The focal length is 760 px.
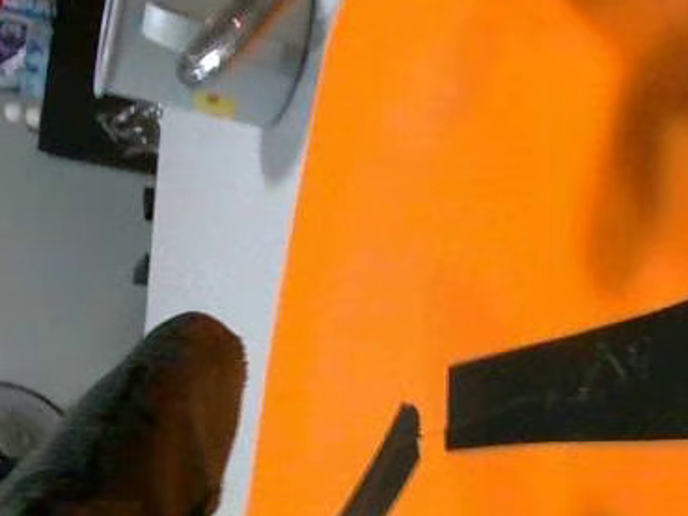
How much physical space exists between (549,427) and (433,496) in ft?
0.15

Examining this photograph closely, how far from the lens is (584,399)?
0.389 ft

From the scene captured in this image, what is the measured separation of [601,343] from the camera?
0.382 feet

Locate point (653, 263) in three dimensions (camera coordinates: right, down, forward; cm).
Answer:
(4.5, 0.1, 10.6)

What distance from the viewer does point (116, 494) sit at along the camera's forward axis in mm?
68

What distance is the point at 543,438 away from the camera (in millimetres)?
128

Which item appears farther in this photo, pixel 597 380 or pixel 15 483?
pixel 597 380

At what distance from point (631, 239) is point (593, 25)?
0.03m

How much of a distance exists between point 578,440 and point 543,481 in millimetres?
13

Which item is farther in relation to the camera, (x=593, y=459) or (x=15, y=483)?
(x=593, y=459)

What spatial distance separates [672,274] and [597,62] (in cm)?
3.7

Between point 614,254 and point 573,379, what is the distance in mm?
22

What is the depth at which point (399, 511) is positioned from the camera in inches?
6.96

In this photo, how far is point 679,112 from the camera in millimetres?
95

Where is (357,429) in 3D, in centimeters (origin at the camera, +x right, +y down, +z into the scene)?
(0.4, 4.7, 20.7)

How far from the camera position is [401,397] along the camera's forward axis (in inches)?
7.45

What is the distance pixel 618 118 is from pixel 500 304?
0.161 feet

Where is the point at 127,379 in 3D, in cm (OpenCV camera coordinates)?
(-2.2, 1.3, 8.1)

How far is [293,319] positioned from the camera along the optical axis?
0.825ft

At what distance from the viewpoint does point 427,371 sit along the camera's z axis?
7.06 inches
